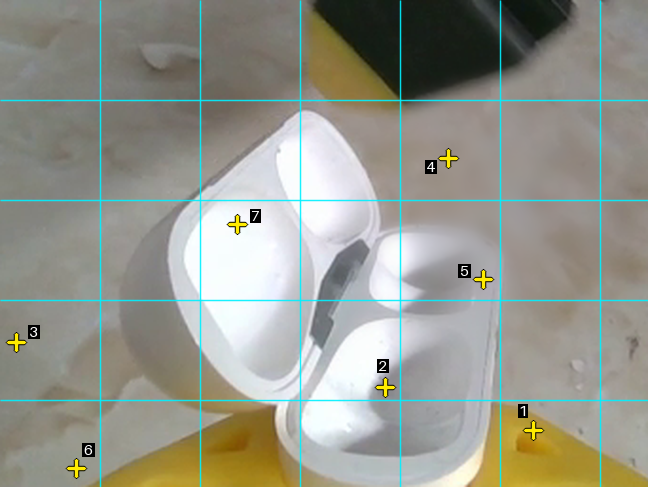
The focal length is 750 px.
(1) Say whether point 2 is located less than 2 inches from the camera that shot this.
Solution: No
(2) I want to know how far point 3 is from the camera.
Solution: Around 11.0 inches
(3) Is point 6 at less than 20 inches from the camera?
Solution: Yes
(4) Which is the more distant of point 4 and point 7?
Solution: Point 4
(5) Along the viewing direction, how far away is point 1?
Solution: Around 3.3 inches
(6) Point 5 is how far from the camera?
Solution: Around 4.0 inches
